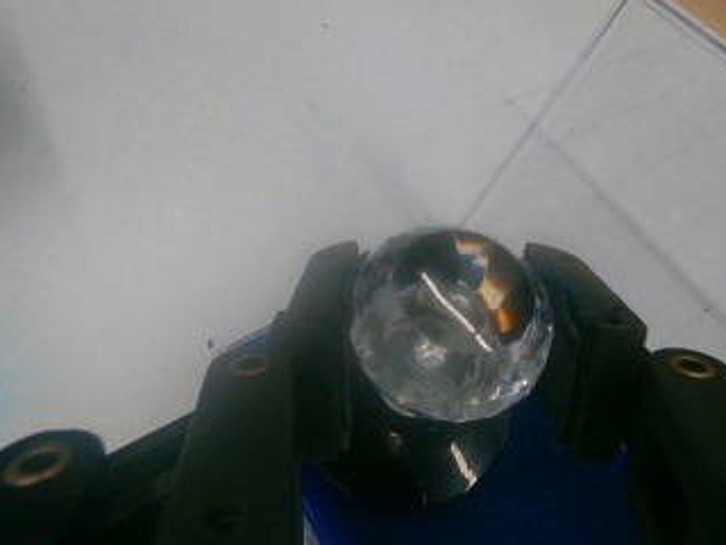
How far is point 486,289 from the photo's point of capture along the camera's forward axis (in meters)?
0.09

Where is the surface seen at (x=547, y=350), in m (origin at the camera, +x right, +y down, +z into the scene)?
(0.033, 0.014, 0.086)

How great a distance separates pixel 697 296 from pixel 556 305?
127 millimetres

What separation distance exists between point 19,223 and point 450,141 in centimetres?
16.0

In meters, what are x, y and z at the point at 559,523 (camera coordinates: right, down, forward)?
(0.050, 0.064, 0.121)

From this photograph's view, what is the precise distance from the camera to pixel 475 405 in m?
0.09

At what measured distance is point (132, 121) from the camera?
0.20 m

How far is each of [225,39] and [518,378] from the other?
0.691 ft

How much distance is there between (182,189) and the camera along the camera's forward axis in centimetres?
18.4

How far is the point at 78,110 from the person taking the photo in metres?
0.20

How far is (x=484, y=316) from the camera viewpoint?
0.281 ft

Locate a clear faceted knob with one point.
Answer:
[448, 321]

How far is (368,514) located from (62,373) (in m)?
0.10

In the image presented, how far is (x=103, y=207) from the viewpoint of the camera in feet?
0.58

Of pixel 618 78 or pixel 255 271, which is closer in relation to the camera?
pixel 255 271

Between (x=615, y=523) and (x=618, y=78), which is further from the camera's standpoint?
(x=618, y=78)

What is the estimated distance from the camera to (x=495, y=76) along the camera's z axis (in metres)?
0.23

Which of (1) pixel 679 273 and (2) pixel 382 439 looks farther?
(1) pixel 679 273
